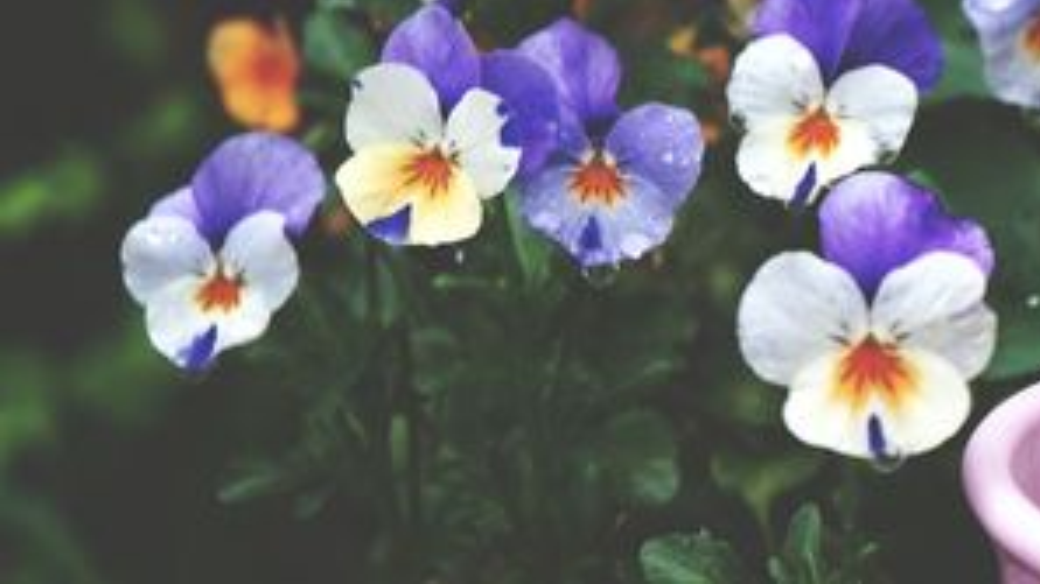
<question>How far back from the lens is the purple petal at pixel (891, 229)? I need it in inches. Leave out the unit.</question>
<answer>23.5</answer>
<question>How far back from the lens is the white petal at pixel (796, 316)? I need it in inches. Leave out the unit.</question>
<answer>23.5</answer>
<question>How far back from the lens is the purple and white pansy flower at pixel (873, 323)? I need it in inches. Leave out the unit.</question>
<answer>23.5</answer>
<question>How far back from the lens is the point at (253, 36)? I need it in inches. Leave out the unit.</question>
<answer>30.0</answer>
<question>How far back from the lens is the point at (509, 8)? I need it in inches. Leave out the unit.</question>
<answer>27.5</answer>
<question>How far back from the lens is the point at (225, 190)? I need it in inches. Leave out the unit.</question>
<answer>25.4</answer>
